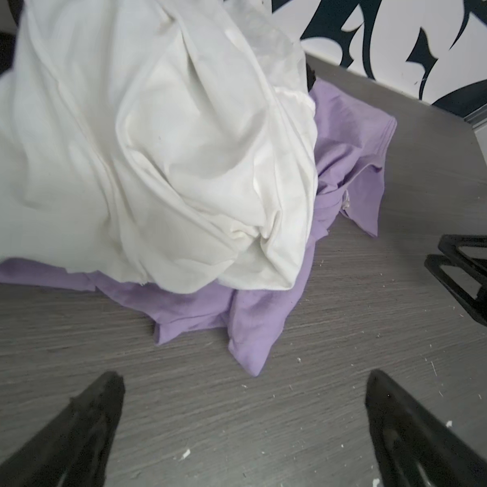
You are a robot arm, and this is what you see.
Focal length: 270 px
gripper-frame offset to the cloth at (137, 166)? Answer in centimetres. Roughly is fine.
left by 5 centimetres / up by 5 centimetres / forward by 9 centimetres
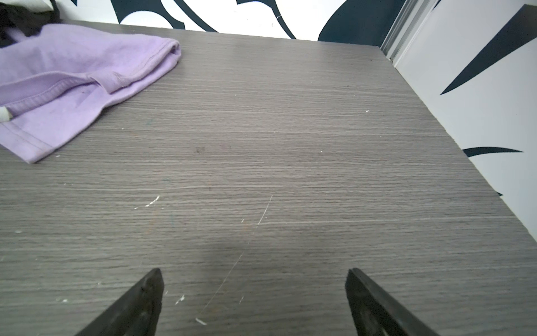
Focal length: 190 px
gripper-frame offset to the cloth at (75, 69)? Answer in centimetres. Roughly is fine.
left by 20 centimetres / up by 9 centimetres / forward by 18 centimetres
